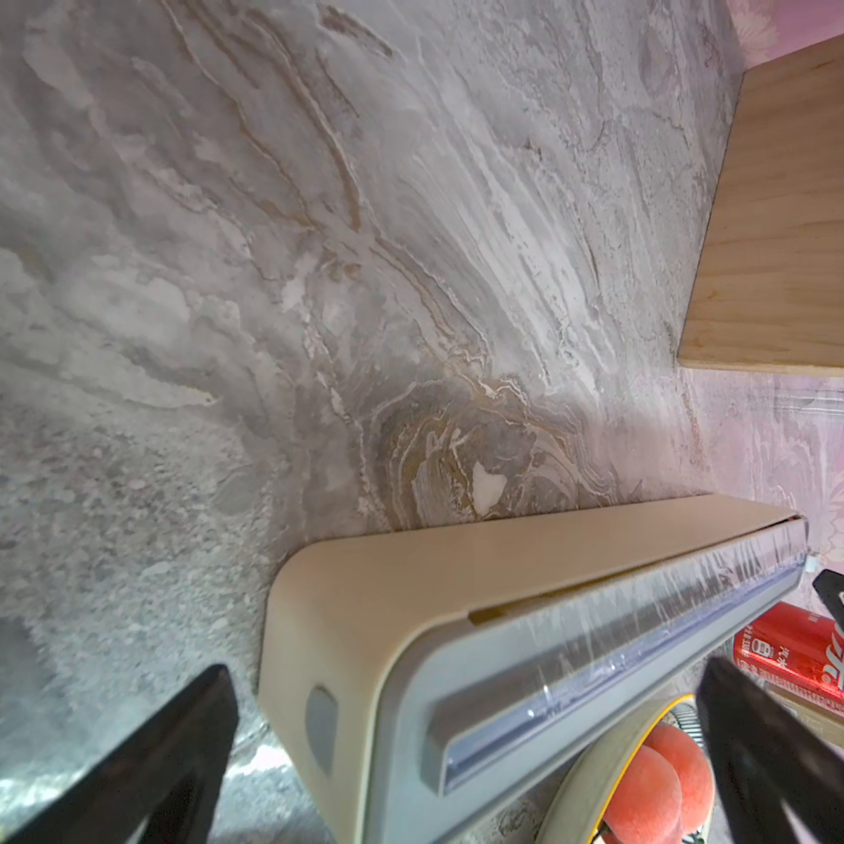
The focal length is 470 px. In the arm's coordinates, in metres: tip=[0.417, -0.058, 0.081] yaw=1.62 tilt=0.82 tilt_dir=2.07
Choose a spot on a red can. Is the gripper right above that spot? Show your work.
Red can: pixel (791, 648)
Where the gripper would land: (448, 666)
Offset right in the image ≈ 0.383 m
Offset up in the image ≈ -0.175 m, ignoring height (the point only appears above the landing spot because of the viewpoint)
Image right, in the arm's axes = (cos(yaw), sin(yaw)) = (cos(1.62), sin(1.62)) = (-0.049, 0.999)
Image up, in the arm's axes = (-sin(yaw), cos(yaw)) = (-0.999, -0.049)
Move = offset right · image right + offset up · image up = 0.383 · (-0.049, 0.999) + (-0.175) · (-0.999, -0.049) = (0.156, 0.391) m
Target = tip + move = (0.417, -0.058) + (0.156, 0.391) = (0.573, 0.333) m
Distance to move = √(0.156² + 0.391²) = 0.421 m
Lined up (within 0.02 m)? 0.421 ≥ 0.02, so no
